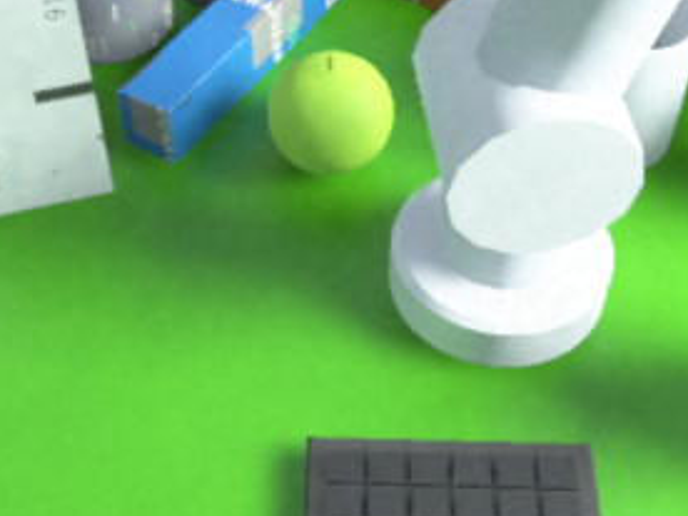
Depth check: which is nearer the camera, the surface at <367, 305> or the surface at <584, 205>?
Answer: the surface at <584, 205>
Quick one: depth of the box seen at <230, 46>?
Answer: 686 mm
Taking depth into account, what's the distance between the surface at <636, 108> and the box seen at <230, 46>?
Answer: 232 mm
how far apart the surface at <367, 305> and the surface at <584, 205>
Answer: 144 mm
